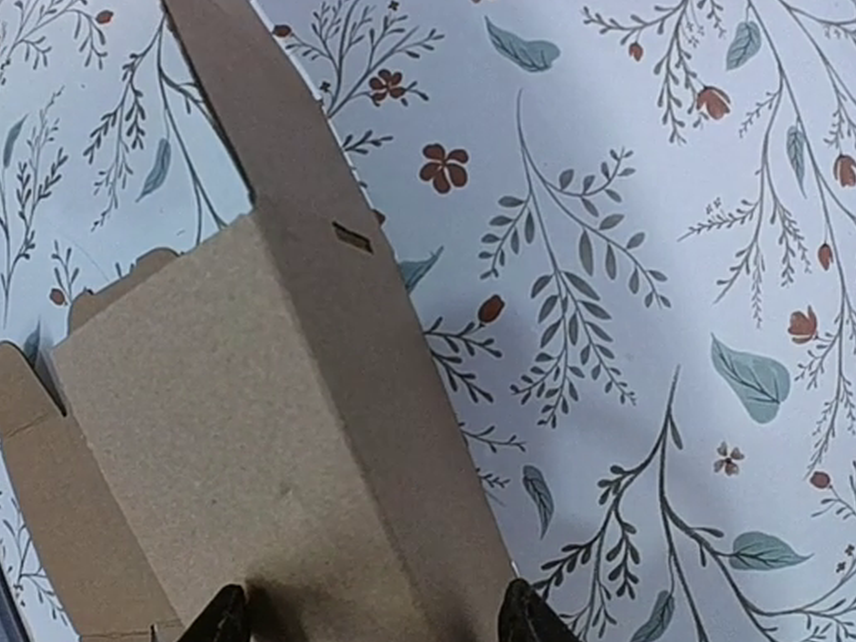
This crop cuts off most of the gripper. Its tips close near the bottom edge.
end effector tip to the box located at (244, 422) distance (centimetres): 4.2
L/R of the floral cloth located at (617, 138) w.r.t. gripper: right
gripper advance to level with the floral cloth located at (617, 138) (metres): 0.107
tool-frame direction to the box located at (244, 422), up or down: up
